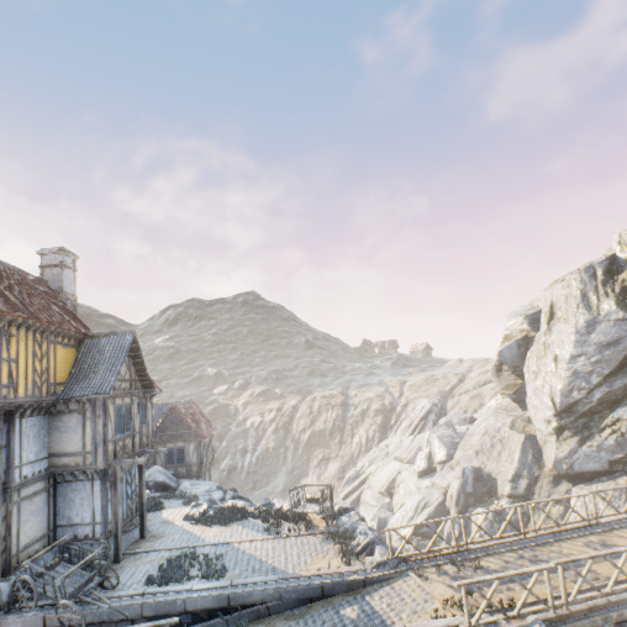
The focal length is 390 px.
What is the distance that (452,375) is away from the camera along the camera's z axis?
75.5 metres

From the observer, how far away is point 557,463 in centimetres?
2815

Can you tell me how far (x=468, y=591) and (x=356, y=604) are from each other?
343 cm

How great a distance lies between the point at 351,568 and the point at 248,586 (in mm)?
3616

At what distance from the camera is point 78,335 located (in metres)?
17.3

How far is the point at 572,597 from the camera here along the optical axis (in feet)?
35.8

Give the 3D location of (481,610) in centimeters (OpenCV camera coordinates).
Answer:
(425, 759, 1016)

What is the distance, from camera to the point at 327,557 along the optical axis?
49.6 ft

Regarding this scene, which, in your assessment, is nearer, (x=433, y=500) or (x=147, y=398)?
(x=147, y=398)

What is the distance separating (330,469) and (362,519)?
37.2 meters

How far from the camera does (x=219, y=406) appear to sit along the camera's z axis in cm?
7355

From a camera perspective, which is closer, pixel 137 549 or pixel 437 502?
pixel 137 549

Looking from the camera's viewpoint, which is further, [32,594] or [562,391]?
[562,391]

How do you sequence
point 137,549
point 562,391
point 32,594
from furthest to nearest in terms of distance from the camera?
point 562,391, point 137,549, point 32,594

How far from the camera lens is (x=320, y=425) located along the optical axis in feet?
212

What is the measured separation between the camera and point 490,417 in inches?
1546

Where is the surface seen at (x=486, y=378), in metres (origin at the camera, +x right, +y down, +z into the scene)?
(27.86, 10.80, 66.10)

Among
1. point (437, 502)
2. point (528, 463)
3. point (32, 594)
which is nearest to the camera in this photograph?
point (32, 594)

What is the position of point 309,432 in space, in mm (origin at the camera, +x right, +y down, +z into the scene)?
(-892, 19292, 62714)

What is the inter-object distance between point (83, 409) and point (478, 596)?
1586cm

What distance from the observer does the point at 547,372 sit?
30.5 m

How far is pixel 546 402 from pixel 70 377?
30.5 m

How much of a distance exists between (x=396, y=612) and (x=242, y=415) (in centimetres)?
6256
